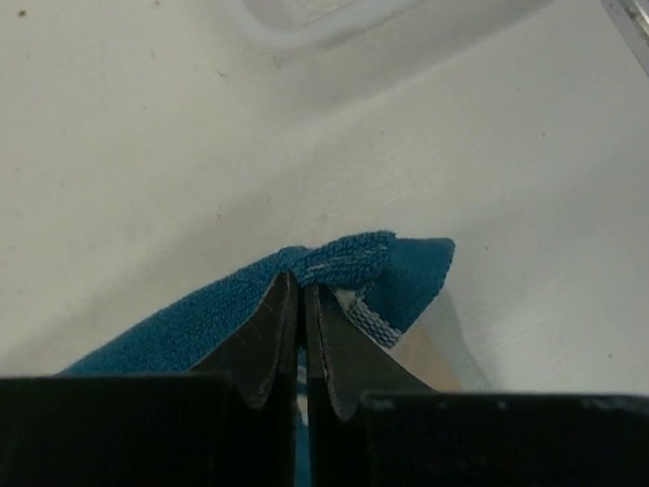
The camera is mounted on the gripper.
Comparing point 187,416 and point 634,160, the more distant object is point 634,160.
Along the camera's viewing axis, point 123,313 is 41 cm out.
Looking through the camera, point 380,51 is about 39 cm away.
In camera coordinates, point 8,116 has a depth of 42 cm.
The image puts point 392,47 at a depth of 39 cm.
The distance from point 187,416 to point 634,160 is 41 cm.
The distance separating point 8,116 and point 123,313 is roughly 19 cm.
